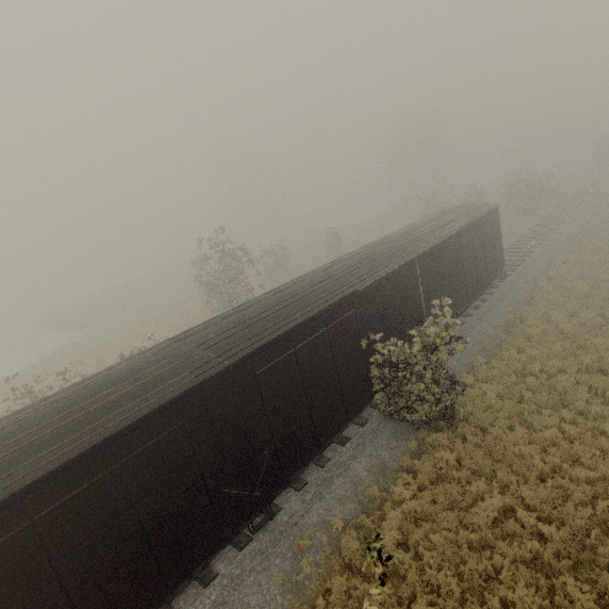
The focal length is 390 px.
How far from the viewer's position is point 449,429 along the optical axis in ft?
42.0

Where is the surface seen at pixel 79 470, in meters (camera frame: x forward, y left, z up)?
(6.93, 3.74, -2.73)

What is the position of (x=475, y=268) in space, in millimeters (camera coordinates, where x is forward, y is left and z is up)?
(18404, -8174, 1780)

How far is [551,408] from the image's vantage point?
43.3ft

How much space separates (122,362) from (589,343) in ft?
55.8

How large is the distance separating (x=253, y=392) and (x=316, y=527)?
4.05m

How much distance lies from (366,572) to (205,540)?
3787mm

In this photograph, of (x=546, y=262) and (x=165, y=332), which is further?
(x=165, y=332)

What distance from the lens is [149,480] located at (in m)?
7.82

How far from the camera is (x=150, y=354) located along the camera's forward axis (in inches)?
395

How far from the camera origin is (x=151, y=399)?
7.98 meters

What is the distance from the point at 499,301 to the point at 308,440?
14.7m

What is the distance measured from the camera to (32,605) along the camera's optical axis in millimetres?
6651

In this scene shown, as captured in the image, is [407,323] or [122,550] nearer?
[122,550]

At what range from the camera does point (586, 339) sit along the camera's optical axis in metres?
16.1

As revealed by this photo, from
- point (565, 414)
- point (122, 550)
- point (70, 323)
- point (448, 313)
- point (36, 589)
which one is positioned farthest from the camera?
point (70, 323)

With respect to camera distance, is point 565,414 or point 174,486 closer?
point 174,486

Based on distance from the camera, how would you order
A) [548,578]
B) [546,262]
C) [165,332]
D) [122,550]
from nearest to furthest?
[122,550] < [548,578] < [546,262] < [165,332]

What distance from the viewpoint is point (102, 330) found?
114 feet

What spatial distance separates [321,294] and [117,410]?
6.16m
